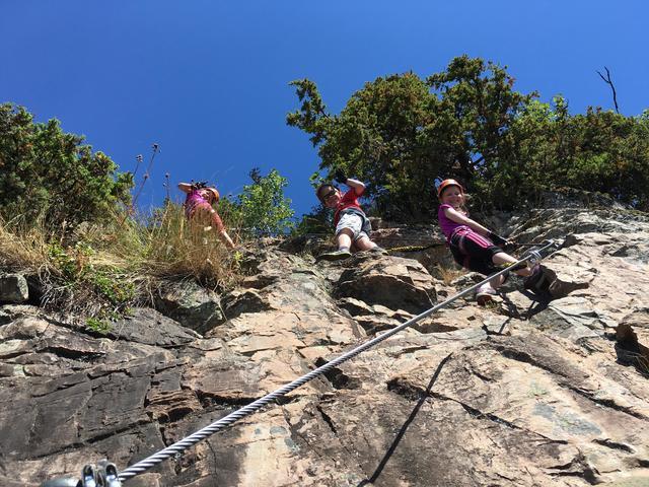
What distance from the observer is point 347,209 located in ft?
26.7

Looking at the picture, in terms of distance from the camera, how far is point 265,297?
5633 millimetres

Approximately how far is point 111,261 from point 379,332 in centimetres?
270

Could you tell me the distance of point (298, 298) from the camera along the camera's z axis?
5691 millimetres

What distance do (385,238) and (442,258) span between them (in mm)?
1104

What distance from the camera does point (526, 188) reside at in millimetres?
10328

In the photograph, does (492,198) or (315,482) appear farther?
(492,198)

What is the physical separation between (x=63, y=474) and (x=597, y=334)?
4065mm

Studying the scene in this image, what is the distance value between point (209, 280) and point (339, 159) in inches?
230

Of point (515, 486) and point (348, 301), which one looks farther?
point (348, 301)

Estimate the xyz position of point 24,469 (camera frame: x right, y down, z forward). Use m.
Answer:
(-1.64, 1.23, 3.15)

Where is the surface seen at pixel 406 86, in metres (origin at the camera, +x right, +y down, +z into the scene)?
(1.70, -3.27, 12.03)

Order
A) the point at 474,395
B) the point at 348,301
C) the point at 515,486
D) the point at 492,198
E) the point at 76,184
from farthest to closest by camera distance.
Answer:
1. the point at 492,198
2. the point at 76,184
3. the point at 348,301
4. the point at 474,395
5. the point at 515,486

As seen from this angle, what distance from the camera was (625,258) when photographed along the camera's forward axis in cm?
652

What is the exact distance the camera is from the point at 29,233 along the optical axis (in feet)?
18.7

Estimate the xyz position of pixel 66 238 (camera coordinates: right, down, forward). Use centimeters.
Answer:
(-286, -5, 639)

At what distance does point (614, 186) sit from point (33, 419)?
10.7 m

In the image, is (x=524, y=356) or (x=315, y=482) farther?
(x=524, y=356)

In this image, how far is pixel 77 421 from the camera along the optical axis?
3.52 meters

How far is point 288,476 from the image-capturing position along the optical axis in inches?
119

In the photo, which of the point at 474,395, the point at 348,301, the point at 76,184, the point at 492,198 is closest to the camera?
the point at 474,395

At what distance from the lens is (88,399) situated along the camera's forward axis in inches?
147

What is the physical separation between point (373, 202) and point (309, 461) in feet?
28.5
